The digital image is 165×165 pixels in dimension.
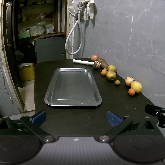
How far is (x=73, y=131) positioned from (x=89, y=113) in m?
0.087

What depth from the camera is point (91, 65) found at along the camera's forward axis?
0.652 meters

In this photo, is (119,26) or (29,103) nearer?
(119,26)

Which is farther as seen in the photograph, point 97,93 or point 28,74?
point 28,74

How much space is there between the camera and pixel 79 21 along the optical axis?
27.66 inches

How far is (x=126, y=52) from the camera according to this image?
18.76 inches

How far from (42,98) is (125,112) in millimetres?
322

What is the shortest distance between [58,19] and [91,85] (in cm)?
196.0

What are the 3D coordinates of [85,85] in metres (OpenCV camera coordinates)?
(0.012, 0.013, 0.439)

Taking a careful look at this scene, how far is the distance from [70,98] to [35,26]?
208.5 centimetres

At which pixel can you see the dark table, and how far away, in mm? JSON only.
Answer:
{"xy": [75, 119], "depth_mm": 275}

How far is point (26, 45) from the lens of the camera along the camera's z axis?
1.463m

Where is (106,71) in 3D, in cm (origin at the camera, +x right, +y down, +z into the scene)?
(13.9, -6.5, 52.1)

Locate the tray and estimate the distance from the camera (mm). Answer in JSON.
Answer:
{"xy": [73, 103], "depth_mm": 335}

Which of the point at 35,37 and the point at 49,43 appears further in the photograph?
the point at 35,37

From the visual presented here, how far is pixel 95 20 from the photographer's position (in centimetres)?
65.5

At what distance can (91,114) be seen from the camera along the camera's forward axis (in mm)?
296

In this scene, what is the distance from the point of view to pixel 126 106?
337mm

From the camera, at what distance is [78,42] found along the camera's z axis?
37.50 inches
